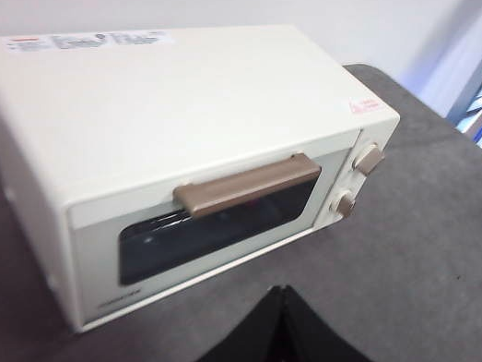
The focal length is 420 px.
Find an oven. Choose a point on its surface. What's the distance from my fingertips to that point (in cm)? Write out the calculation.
Where the fingertips would meet: at (284, 316), depth ~ 12.3 cm
Oven: at (193, 150), depth ~ 33.3 cm
Forward = object depth - fingertip depth = 33.3 - 12.3 = 21.0 cm
Right of the fingertips ~ -7.2 cm
Down from the fingertips ~ -8.1 cm
Total distance = sqrt(forward**2 + right**2 + down**2) = sqrt(21.0**2 + (-7.2)**2 + (-8.1)**2) = 23.6 cm
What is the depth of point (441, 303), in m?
0.57
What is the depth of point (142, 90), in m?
0.37
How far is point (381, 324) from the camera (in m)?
0.52
